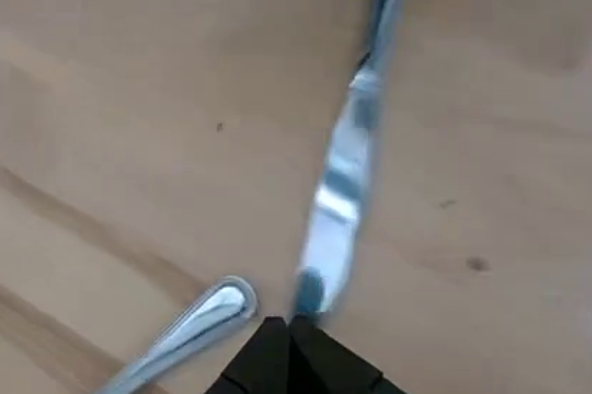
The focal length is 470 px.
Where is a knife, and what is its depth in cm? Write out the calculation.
Pixel: (341, 200)
Edges: (328, 149), (373, 159)
Size in the image = √((373 - 328)² + (159 - 149)²) = 46 px
True size ≈ 1.9 cm
Depth = focal length × true size / size in the image = 470 × 1.9 / 46 = 19.4 cm
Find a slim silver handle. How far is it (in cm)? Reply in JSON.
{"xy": [222, 311], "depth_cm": 19.0}
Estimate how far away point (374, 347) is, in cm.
17.8
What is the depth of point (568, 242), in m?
0.170
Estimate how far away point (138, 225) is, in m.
0.204
